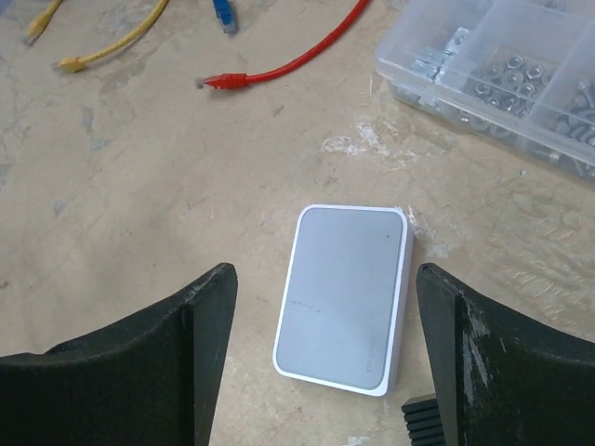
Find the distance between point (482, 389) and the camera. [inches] 3.2 in.
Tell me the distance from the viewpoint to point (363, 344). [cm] 21.5 cm.
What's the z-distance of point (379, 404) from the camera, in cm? 22.3 cm.
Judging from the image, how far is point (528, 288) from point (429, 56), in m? 0.142 m.
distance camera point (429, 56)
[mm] 228 mm.
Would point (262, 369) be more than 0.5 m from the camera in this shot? Nope.
